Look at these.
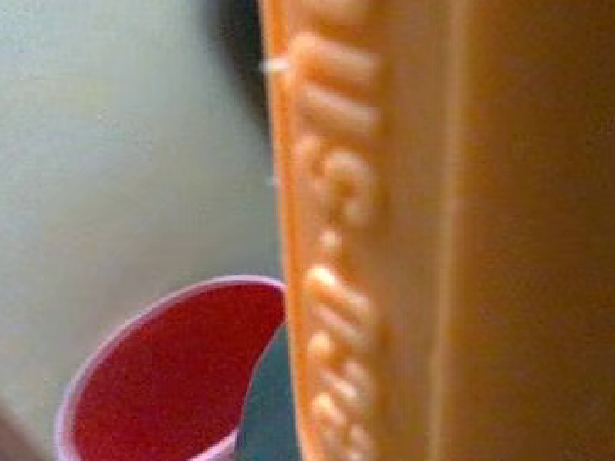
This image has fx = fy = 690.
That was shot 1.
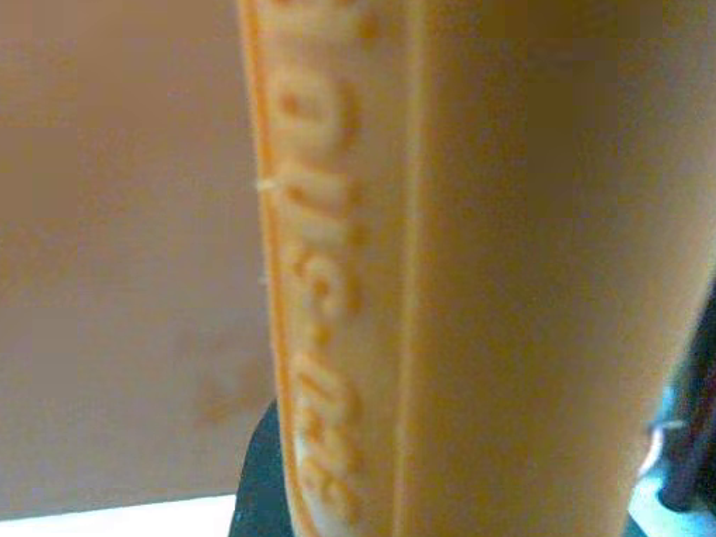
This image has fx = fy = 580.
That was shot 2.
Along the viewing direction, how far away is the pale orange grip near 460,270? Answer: The distance between the camera and the pale orange grip near 460,270 comes out to 4.9 centimetres.
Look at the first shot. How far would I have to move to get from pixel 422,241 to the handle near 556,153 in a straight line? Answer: Taking depth into account, pixel 422,241 and the handle near 556,153 are 1.2 centimetres apart.
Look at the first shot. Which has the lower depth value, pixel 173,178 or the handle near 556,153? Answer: Between pixel 173,178 and the handle near 556,153, the lens is nearest to the handle near 556,153.
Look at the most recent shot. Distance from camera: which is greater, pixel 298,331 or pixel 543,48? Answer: Comparing pixel 543,48 and pixel 298,331, the more distant object is pixel 298,331.
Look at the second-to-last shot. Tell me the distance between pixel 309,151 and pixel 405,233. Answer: The Euclidean distance from pixel 309,151 to pixel 405,233 measures 1.0 centimetres.
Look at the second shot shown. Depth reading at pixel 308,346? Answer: Pixel 308,346 sits 6.1 centimetres from the camera.
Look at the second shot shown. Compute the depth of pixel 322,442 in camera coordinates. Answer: Relative to the camera, pixel 322,442 sits at a depth of 6.4 centimetres.
